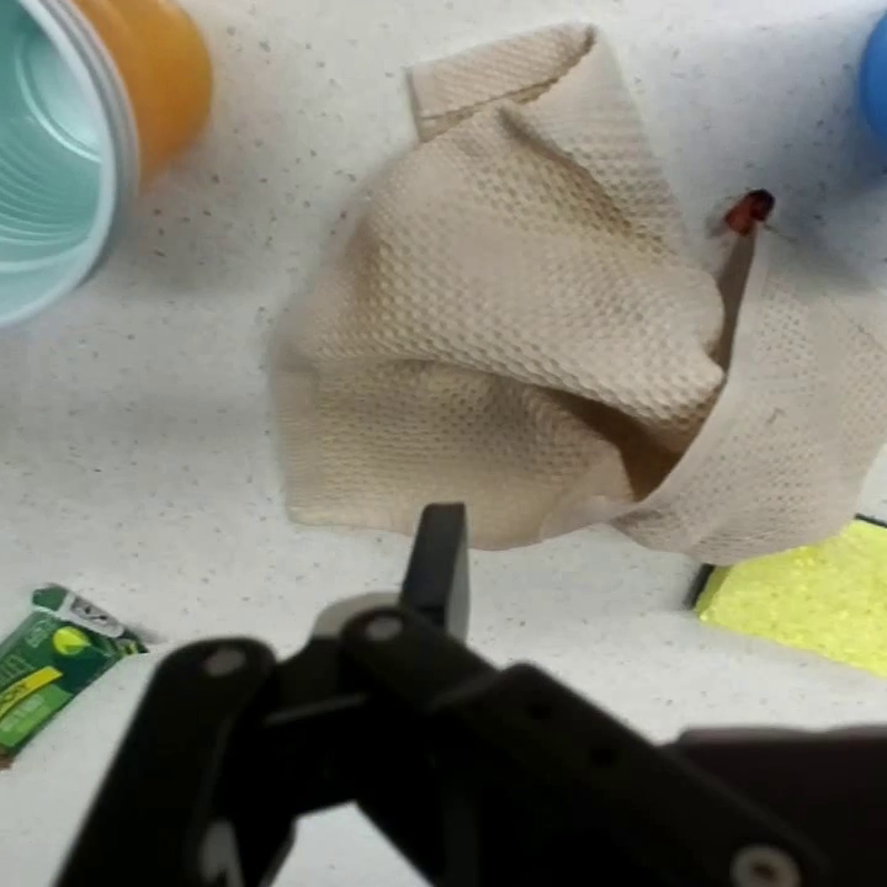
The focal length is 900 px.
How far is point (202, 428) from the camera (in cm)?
38.2
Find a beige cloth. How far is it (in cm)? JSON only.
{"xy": [502, 380], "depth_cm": 33.2}
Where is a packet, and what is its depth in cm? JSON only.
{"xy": [69, 642], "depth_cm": 41.7}
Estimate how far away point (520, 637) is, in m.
0.440
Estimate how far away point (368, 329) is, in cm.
32.8
